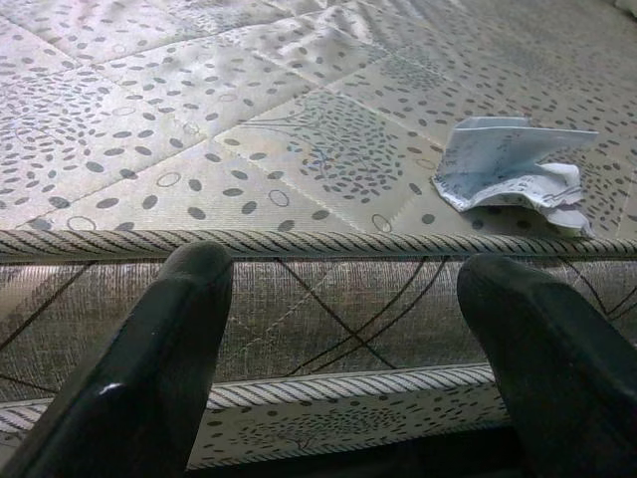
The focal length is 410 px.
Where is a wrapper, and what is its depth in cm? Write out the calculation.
Location: (514, 169)
Endpoints: (443, 156), (580, 182)
Apparent span = sqrt((580 - 443)**2 + (182 - 156)**2) = 139 px
Actual span ~ 7.5 cm
Distance from the camera = focal length * actual span / apparent span = 410 * 7.5 / 139 = 22.1 cm
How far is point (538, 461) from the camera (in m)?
0.073
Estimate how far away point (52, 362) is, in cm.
15.6
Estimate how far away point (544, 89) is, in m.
0.362
